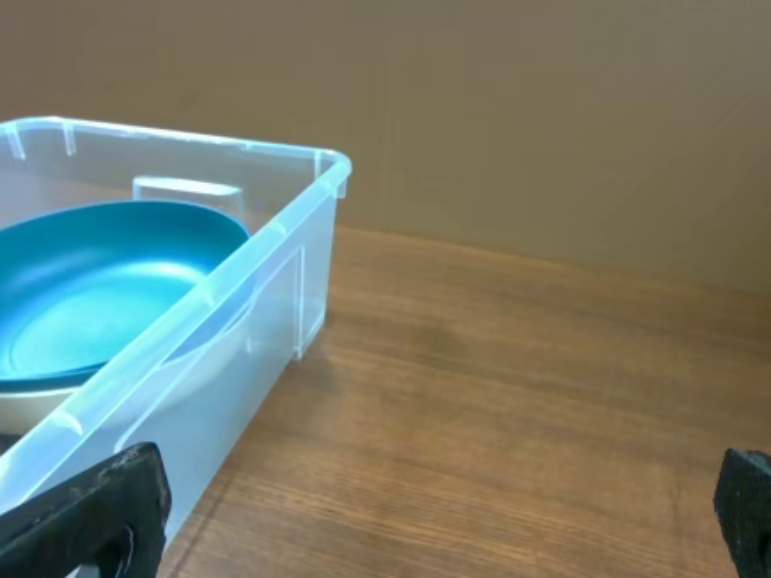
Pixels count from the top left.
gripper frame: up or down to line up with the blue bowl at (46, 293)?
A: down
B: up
A
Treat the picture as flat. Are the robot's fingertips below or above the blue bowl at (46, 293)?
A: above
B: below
B
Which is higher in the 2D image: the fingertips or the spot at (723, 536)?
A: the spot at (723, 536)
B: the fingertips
B
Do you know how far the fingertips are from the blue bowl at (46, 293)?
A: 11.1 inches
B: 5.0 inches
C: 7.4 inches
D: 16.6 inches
D
